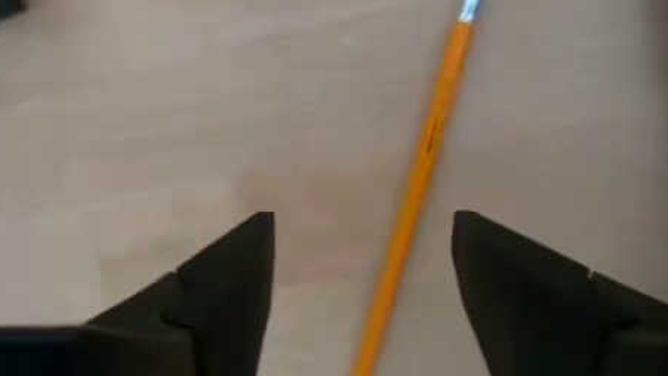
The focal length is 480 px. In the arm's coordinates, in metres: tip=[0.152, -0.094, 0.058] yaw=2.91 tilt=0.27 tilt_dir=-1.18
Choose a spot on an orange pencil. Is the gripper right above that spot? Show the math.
Orange pencil: at (428, 147)
Going straight down, the gripper lands at: (376, 172)
Offset right in the image ~ 0.019 m
Offset up in the image ~ 0.010 m
Image right, in the arm's axes = (cos(yaw), sin(yaw)) = (cos(2.91), sin(2.91)) = (-0.973, 0.230)
Image up, in the arm's axes = (-sin(yaw), cos(yaw)) = (-0.230, -0.973)
Move = offset right * image right + offset up * image up = 0.019 * (-0.973, 0.230) + 0.010 * (-0.230, -0.973) = (-0.021, -0.005) m
Target = tip + move = (0.152, -0.094) + (-0.021, -0.005) = (0.131, -0.099) m
Length of the move = sqrt((-0.021)**2 + (-0.005)**2) = 0.022 m
Lined up (within 0.02 m)? 0.022 >= 0.02, so no
